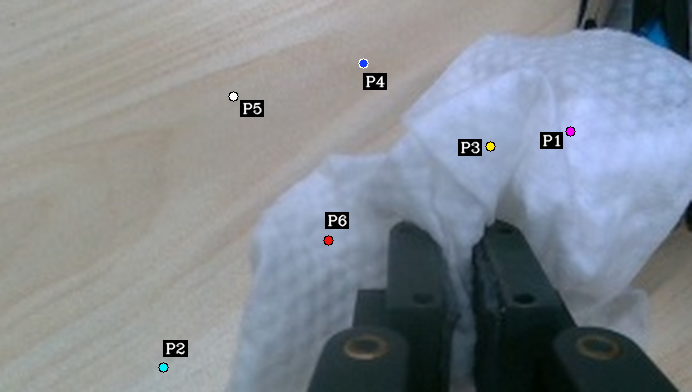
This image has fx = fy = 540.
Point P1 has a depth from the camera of 7.7 centimetres.
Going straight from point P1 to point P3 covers 1.2 centimetres.
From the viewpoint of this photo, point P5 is 13.9 centimetres away.
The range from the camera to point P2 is 10.9 centimetres.
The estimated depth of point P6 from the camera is 8.4 centimetres.
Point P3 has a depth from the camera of 7.7 centimetres.
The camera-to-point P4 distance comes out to 14.3 centimetres.
